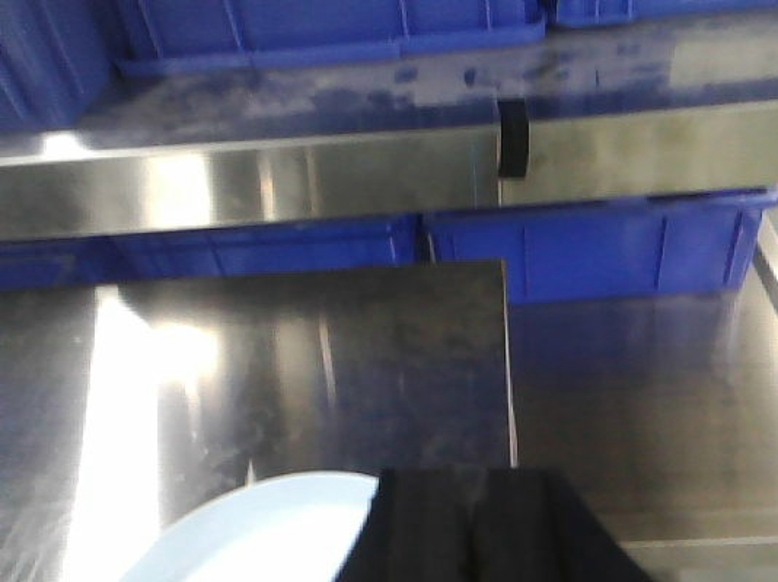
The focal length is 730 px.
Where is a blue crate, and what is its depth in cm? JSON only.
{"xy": [172, 37], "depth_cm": 58.7}
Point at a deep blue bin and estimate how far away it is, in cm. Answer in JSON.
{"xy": [53, 51], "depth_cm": 49.9}
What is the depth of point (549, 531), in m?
0.098
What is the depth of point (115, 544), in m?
0.365
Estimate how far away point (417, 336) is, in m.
0.463
